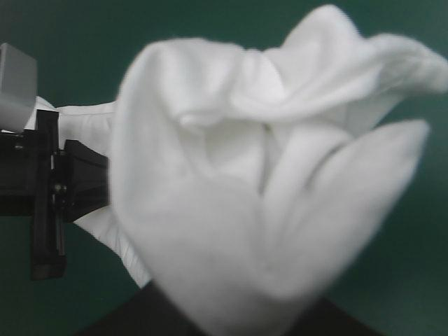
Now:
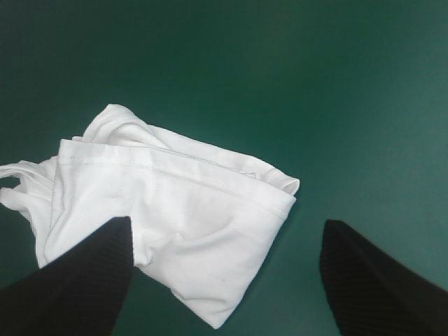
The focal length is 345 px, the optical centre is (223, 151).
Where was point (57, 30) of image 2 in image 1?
out of view
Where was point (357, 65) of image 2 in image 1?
out of view
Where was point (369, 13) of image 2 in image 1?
out of view
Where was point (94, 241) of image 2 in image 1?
on the gripper
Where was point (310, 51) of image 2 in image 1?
out of view
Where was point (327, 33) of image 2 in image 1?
out of view
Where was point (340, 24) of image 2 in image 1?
out of view
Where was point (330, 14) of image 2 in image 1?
out of view
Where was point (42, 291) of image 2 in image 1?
on the gripper
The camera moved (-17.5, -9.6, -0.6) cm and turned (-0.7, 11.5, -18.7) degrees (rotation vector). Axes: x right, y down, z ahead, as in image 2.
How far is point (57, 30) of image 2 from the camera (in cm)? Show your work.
Same point in image 1: out of view, so can't triangulate
Estimated depth ≈ 48.7 cm
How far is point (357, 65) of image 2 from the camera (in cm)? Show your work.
Same point in image 1: out of view, so can't triangulate
Estimated depth ≈ 33.0 cm
